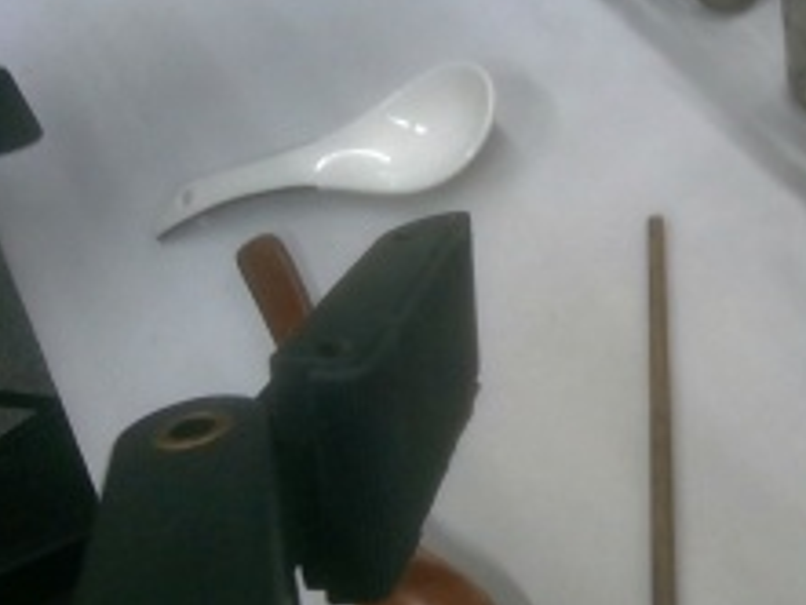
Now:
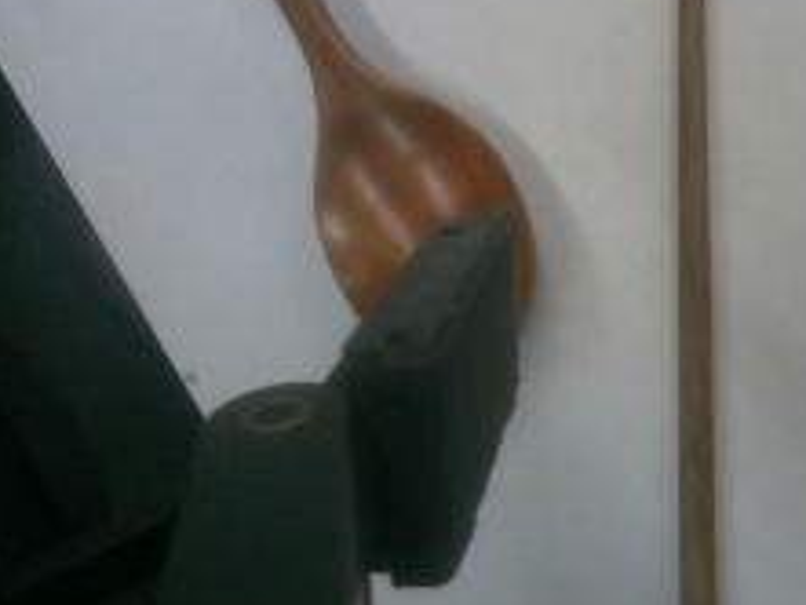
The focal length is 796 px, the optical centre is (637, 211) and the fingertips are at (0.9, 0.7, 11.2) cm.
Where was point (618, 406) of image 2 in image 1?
out of view
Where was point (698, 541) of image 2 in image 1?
out of view
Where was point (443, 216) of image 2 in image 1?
out of view
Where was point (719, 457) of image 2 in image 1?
out of view
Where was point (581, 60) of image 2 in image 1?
[572, 518]
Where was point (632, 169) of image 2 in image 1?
out of view
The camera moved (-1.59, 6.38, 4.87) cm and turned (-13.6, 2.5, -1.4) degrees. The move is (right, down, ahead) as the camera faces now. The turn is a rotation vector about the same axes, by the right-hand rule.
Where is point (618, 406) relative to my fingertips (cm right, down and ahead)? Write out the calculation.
Same point in image 1: out of view, so can't triangulate
Estimated depth ≈ 16.2 cm
Right of the camera = (x - centre x) · depth / focal length = (618 - 637) · 16.2 / 796 = -0.4 cm
Down from the camera = (y - centre y) · depth / focal length = (406 - 211) · 16.2 / 796 = 4.0 cm
From the fingertips = (right, down, depth) - fingertips = (-0.4, 4.0, 16.2) - (0.9, 0.7, 11.2) = (-1.3, 3.3, 5.0) cm
Between the fingers? no
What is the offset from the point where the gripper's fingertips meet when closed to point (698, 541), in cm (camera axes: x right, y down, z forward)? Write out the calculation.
Same point in image 1: out of view, so can't triangulate
Estimated depth ≈ 15.5 cm
Right of the camera = (x - centre x) · depth / focal length = (698 - 637) · 15.5 / 796 = 1.2 cm
Down from the camera = (y - centre y) · depth / focal length = (541 - 211) · 15.5 / 796 = 6.4 cm
From the fingertips = (right, down, depth) - fingertips = (1.2, 6.4, 15.5) - (0.9, 0.7, 11.2) = (0.3, 5.7, 4.3) cm
Between the fingers? no
